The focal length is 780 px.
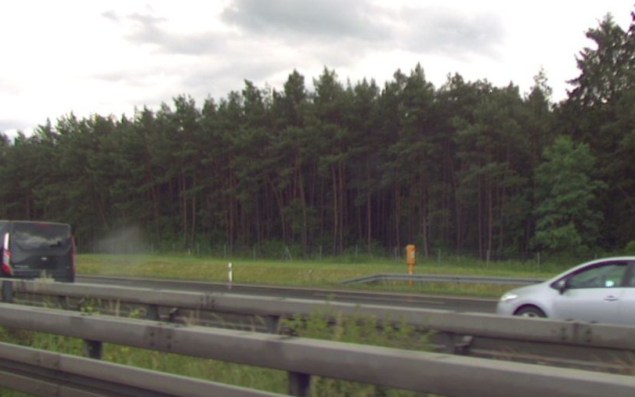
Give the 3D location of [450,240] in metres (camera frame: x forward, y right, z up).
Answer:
(62.74, 10.76, -3.34)

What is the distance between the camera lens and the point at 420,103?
55.9 m

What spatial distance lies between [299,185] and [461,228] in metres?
14.9

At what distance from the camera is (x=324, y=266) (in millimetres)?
58152

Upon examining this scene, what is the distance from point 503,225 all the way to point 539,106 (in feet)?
43.7

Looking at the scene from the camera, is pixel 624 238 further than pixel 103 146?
No

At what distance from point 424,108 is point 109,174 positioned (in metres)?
36.9

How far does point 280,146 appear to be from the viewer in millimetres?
62932

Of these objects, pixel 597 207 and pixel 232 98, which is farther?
pixel 232 98

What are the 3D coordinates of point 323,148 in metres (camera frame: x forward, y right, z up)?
(59.26, 0.51, 3.69)

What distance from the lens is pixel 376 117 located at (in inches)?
2309

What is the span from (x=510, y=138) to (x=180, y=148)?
3492 cm

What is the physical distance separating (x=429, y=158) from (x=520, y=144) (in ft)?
20.7

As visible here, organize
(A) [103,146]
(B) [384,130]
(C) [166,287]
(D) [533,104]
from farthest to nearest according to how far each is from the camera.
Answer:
1. (A) [103,146]
2. (D) [533,104]
3. (B) [384,130]
4. (C) [166,287]

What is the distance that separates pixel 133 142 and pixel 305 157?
24012 mm

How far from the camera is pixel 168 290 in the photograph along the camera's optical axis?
8451 mm

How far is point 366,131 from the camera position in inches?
2330

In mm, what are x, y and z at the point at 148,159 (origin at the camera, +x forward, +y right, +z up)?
(77662, -16715, 3706)

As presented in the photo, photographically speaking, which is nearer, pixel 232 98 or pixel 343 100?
pixel 343 100

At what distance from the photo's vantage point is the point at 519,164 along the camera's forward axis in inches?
2208

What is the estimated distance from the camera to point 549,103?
62.5m

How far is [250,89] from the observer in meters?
68.8

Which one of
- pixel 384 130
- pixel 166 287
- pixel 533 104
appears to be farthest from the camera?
pixel 533 104
